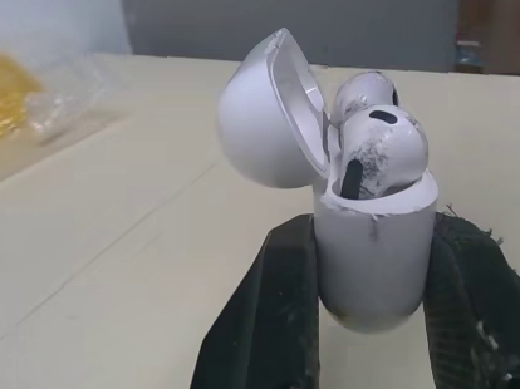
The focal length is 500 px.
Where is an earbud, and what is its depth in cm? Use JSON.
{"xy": [382, 141], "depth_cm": 7.3}
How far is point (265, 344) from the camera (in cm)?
6.2
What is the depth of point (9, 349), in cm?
24.0
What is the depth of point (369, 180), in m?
0.073
